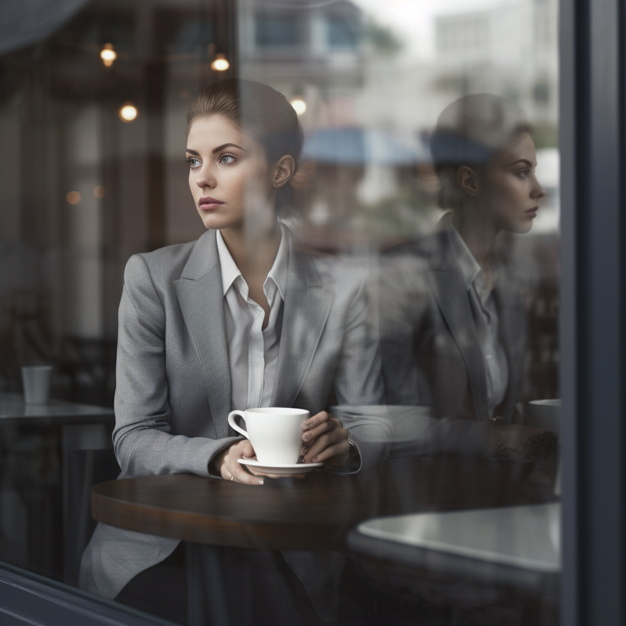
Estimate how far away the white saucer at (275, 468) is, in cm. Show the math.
Opposite edges: (237, 461), (323, 466)
Actual size ≈ 12.9 cm
Size in pixels = √((323 - 237)² + (466 - 461)²) = 86 px
Focal length ≈ 1620 px
Depth = focal length × actual size / size in pixels = 1620 × 12.9 / 86 = 243.0 cm
